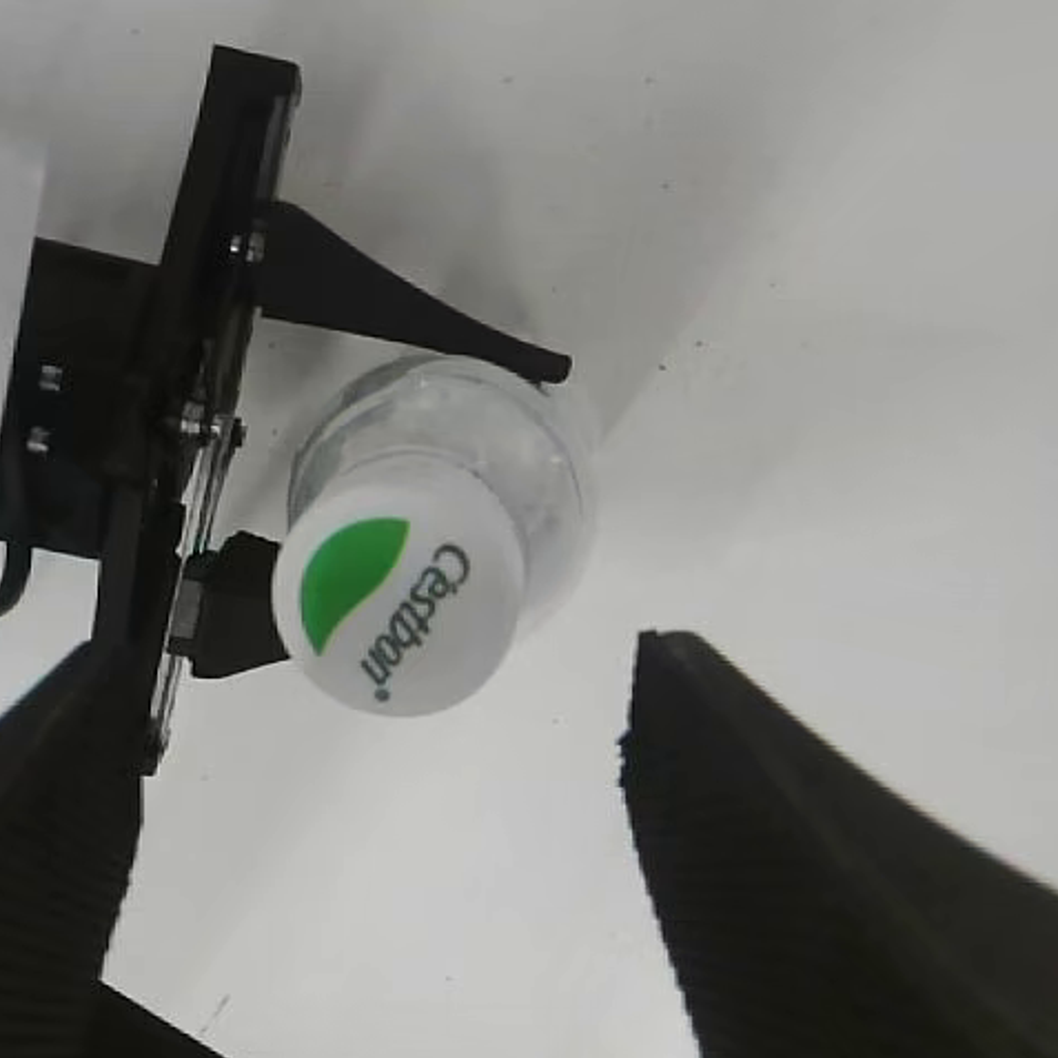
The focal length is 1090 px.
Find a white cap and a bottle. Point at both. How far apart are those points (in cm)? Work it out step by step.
White cap: pixel (400, 575), depth: about 13.7 cm
Bottle: pixel (440, 486), depth: about 14.1 cm
Offset across the image: about 1.2 cm
Depth offset = 14.1 - 13.7 = 0.4 cm
Straight-line distance = sqrt(offset across the image^2 + depth offset^2) = sqrt(1.2^2 + 0.4^2) = 1.3 cm
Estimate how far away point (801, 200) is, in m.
0.292
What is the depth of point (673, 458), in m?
0.307
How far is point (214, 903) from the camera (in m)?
0.347
